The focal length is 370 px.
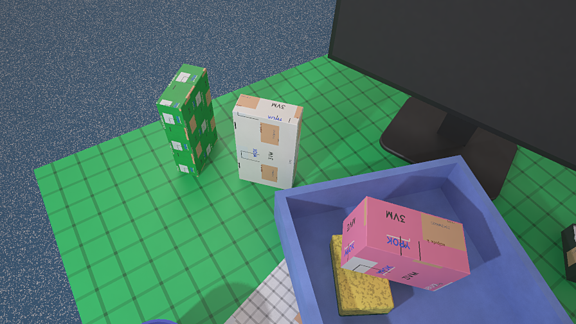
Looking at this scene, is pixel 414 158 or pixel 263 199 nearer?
pixel 263 199

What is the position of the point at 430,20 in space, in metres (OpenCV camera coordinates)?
(0.213, -0.211, 0.557)

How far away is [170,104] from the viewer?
0.50 meters

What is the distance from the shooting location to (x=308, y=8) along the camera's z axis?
7.298 ft

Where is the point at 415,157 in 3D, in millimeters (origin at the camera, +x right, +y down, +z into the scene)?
(227, -7, 662)

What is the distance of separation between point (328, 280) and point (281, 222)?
10.8cm

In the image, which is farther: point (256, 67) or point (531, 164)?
point (256, 67)

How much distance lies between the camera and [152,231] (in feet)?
1.86

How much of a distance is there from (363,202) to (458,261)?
0.13m

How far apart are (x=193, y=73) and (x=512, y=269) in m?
0.52

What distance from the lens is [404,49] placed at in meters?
0.61

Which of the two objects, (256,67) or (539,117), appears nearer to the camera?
(539,117)

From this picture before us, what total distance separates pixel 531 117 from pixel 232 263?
1.636ft

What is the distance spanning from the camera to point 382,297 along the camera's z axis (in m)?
0.49

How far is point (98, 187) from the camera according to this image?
60.7cm

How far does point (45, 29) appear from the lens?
6.528 feet

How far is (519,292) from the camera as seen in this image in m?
0.50
